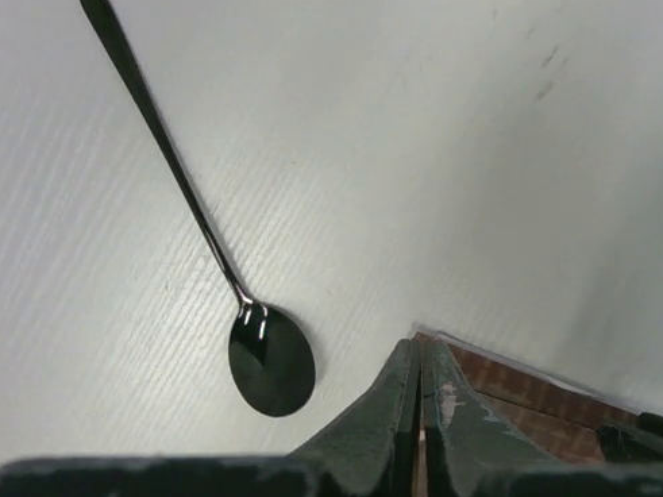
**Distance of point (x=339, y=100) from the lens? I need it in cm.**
28.0 cm

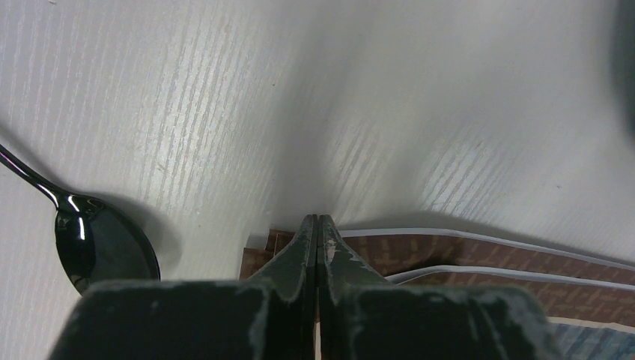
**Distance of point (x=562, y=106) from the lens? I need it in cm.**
14.3 cm

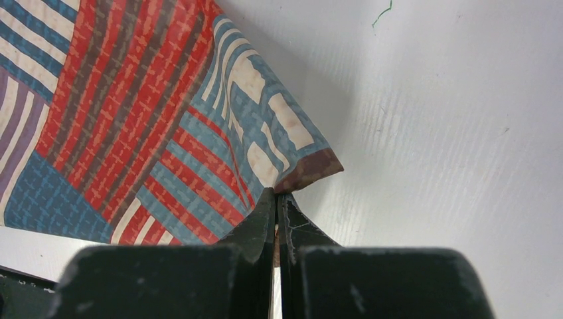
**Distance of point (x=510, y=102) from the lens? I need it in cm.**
16.9 cm

